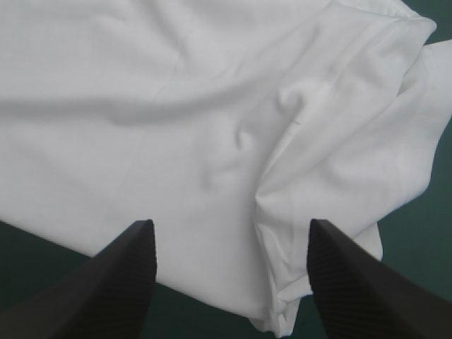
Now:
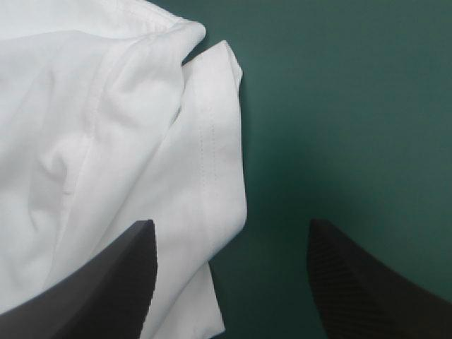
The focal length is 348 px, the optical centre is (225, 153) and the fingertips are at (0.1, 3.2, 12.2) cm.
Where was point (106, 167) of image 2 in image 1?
[343, 110]
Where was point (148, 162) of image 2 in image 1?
[375, 117]
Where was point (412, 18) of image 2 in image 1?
out of view
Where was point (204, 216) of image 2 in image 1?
[399, 174]
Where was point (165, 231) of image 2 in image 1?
[366, 175]
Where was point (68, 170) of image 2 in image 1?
[305, 105]
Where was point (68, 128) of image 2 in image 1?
[314, 73]
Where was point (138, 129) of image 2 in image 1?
[380, 88]
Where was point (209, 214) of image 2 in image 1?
[403, 174]
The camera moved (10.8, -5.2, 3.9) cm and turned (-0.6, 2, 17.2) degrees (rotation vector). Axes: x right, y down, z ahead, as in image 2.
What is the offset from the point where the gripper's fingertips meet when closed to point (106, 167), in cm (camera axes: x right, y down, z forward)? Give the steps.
In image 1: (343, 110)
Lens distortion: small
With the camera's turn undone = (343, 110) rotated by (0.6, -2, -17.2) degrees = (312, 76)
Shift in x = 312 - 106 = 206 px
Pixels from centre = 312 - 225 = 87 px
Depth = (focal length * move right - pixels from centre * move ahead) / shift = (348 * 10.8 - 87 * 3.9) / 206 = (3758.4 - 339.3) / 206 = 3419.1 / 206 = 16.6 cm
Right of the camera = (x - centre x) * depth / focal length = (106 - 225) * 16.6 / 348 = -5.7 cm
Down from the camera = (y - centre y) * depth / focal length = (167 - 153) * 16.6 / 348 = 0.7 cm
Offset = (right, down, depth) - fingertips = (-5.7, 0.7, 16.6) - (0.1, 3.2, 12.2) = (-5.8, -2.5, 4.4) cm
Between the fingers? no
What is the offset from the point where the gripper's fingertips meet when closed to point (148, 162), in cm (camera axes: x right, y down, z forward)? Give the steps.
In image 1: (375, 117)
Lens distortion: small
With the camera's turn undone = (375, 117) rotated by (0.6, -2, -17.2) degrees = (344, 73)
Shift in x = 344 - 148 = 196 px
Pixels from centre = 344 - 225 = 119 px
Depth = (focal length * move right - pixels from centre * move ahead) / shift = (348 * 10.8 - 119 * 3.9) / 196 = (3758.4 - 464.1) / 196 = 3294.3 / 196 = 16.8 cm
Right of the camera = (x - centre x) * depth / focal length = (148 - 225) * 16.8 / 348 = -3.7 cm
Down from the camera = (y - centre y) * depth / focal length = (162 - 153) * 16.8 / 348 = 0.4 cm
Offset = (right, down, depth) - fingertips = (-3.7, 0.4, 16.8) - (0.1, 3.2, 12.2) = (-3.8, -2.8, 4.6) cm
Between the fingers? no
